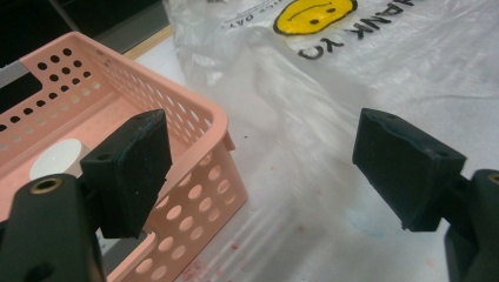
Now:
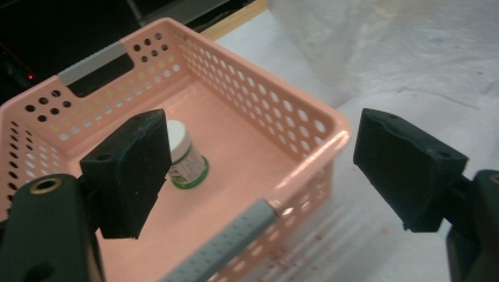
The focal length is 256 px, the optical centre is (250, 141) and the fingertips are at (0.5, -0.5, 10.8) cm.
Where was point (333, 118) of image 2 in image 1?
[212, 111]
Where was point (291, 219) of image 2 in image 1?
[197, 229]
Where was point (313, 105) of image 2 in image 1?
[200, 104]
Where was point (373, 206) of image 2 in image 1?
[290, 204]
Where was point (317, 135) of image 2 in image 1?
[201, 128]
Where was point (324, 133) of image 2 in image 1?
[209, 126]
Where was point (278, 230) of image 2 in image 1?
[182, 245]
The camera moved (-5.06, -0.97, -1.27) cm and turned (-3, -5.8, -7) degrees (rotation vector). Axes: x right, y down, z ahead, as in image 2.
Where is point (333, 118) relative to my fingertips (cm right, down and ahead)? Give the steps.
In image 1: (212, 111)
Lens distortion: small
Without the rotation = (212, 111) rotated by (3, 5.8, 7) degrees = (243, 95)
Parallax in x = 243 - 333 = -90 px
Pixels from centre = 243 - 250 = -7 px
Depth = (focal length * move right - pixels from centre * move ahead) / parallax = (256 * (-5.06) - (-7) * (-1.27)) / (-90) = (-1295.36 - 8.89) / (-90) = -1304.25 / (-90) = 14.5 cm
Right of the camera = (x - centre x) * depth / focal length = (333 - 250) * 14.5 / 256 = 4.7 cm
Down from the camera = (y - centre y) * depth / focal length = (118 - 141) * 14.5 / 256 = -1.3 cm
Offset = (right, down, depth) - fingertips = (4.7, -1.3, 14.5) - (0.5, -0.5, 10.8) = (4.2, -0.8, 3.7) cm
Between the fingers? no
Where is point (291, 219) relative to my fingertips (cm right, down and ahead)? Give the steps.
In image 1: (197, 229)
Lens distortion: small
Without the rotation = (197, 229) rotated by (3, 5.8, 7) degrees = (215, 208)
Parallax in x = 215 - 291 = -76 px
Pixels from centre = 215 - 250 = -35 px
Depth = (focal length * move right - pixels from centre * move ahead) / parallax = (256 * (-5.06) - (-35) * (-1.27)) / (-76) = (-1295.36 - 44.45) / (-76) = -1339.81 / (-76) = 17.6 cm
Right of the camera = (x - centre x) * depth / focal length = (291 - 250) * 17.6 / 256 = 2.8 cm
Down from the camera = (y - centre y) * depth / focal length = (219 - 141) * 17.6 / 256 = 5.4 cm
Offset = (right, down, depth) - fingertips = (2.8, 5.4, 17.6) - (0.5, -0.5, 10.8) = (2.3, 5.9, 6.8) cm
Between the fingers? no
